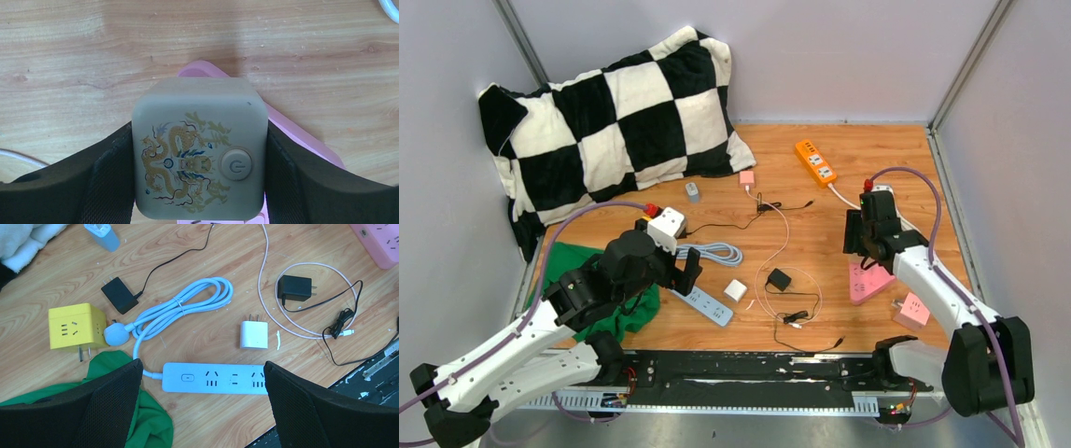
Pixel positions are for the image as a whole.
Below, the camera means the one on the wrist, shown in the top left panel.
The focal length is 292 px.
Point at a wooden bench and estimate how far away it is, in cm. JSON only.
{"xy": [65, 7], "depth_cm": 20.3}
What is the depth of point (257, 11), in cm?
21.0
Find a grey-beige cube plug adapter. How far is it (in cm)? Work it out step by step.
Position in the image: (199, 123)
Edge pixels: (133, 147), (265, 150)
Size in the image = √((265 − 133)² + (150 − 147)²) = 132 px
Real size ≈ 5.6 cm
Depth = focal length × real size ÷ size in the image = 292 × 5.6 ÷ 132 = 12.4 cm
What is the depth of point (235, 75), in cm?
21.8
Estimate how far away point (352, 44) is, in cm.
21.8
